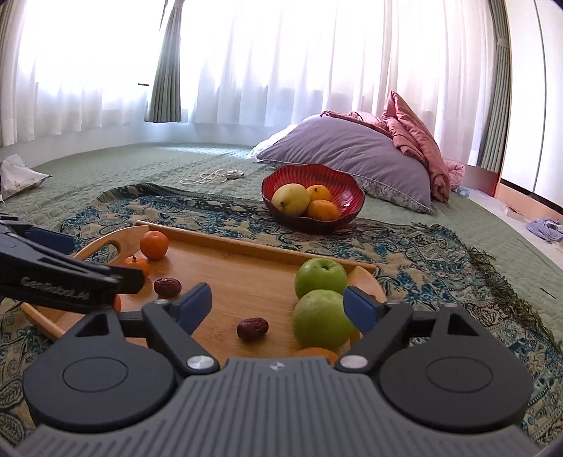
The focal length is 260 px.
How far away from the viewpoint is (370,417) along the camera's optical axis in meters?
0.04

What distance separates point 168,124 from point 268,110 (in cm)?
73.2

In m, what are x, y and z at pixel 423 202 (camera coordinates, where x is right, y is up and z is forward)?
(0.440, 0.069, 0.718)

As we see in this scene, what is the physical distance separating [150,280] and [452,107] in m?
1.73

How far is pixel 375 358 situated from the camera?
0.06 metres

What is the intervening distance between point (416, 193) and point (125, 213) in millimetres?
794

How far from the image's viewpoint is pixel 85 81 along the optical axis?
0.90m

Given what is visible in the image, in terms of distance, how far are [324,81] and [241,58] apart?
1.789 feet

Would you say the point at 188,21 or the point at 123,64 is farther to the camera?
the point at 188,21

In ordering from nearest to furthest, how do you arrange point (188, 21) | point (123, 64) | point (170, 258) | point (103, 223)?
point (170, 258)
point (103, 223)
point (123, 64)
point (188, 21)

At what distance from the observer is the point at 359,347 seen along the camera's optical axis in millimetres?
63

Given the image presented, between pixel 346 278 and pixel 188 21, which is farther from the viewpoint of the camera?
pixel 188 21

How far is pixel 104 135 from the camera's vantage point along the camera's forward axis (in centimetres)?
119.0

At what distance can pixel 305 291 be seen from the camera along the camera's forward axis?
25.9 centimetres

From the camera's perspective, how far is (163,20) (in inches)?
48.65

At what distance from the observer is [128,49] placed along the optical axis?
1115 millimetres

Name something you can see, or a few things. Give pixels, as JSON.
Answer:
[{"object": "crumpled bag", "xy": [18, 176]}]

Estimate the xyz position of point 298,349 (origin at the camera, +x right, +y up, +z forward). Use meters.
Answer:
(0.018, -0.114, 0.220)
